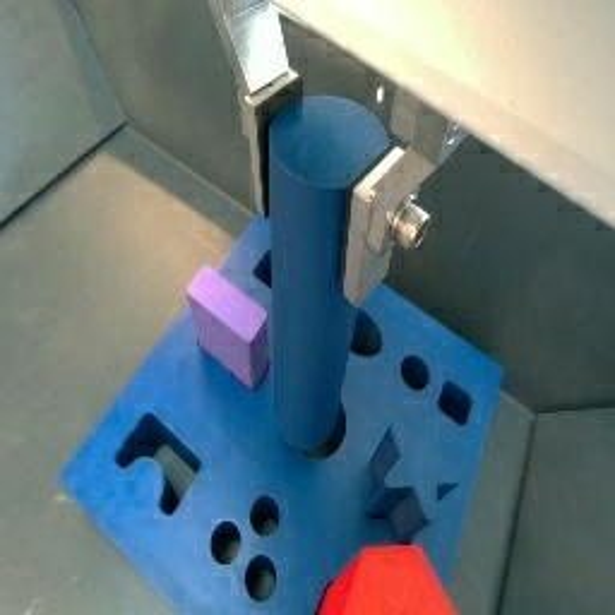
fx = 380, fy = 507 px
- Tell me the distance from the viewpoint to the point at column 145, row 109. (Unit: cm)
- 43.4 centimeters
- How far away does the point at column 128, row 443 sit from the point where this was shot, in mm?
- 253 millimeters
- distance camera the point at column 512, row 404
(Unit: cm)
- 33.6 centimeters
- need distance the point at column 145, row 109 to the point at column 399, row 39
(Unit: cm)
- 43.2 centimeters
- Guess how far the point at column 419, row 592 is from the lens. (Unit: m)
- 0.132 meters
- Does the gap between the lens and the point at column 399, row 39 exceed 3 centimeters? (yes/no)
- yes
